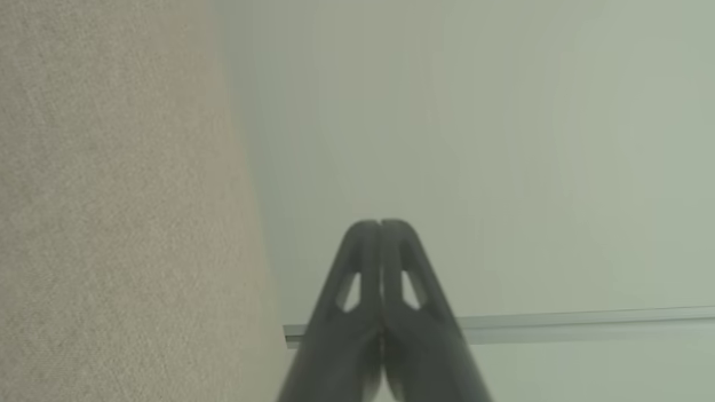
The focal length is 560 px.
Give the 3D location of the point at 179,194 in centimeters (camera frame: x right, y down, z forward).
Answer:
(-10.0, -0.4, 32.0)

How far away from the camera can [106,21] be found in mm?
248

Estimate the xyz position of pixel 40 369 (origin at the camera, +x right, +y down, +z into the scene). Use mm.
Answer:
(-113, 60, 209)

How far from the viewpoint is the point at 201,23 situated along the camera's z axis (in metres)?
0.360

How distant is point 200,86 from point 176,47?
0.038 metres

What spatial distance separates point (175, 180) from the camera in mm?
314

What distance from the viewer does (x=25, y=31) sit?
19.7 cm

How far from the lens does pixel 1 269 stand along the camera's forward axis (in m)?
0.190

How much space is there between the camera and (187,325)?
0.326 meters

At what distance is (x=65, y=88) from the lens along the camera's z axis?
220mm

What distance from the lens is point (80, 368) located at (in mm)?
232

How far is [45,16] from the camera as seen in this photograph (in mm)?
207

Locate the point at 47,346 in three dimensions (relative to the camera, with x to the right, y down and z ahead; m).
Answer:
(-0.112, 0.052, 0.212)
